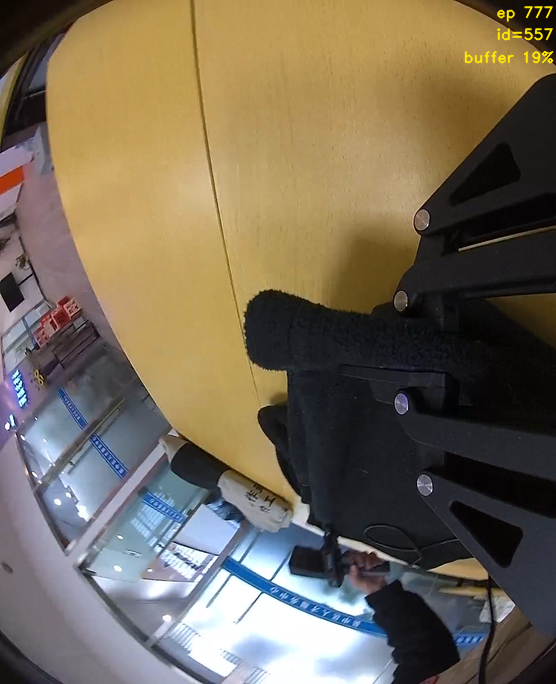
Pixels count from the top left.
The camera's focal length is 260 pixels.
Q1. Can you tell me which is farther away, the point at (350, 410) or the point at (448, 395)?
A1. the point at (350, 410)

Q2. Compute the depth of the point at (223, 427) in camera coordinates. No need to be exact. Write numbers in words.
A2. forty-nine centimetres

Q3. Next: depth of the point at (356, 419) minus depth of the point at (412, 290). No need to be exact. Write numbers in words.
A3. thirteen centimetres

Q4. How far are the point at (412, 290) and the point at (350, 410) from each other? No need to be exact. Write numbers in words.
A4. fourteen centimetres

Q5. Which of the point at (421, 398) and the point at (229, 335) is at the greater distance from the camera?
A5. the point at (229, 335)

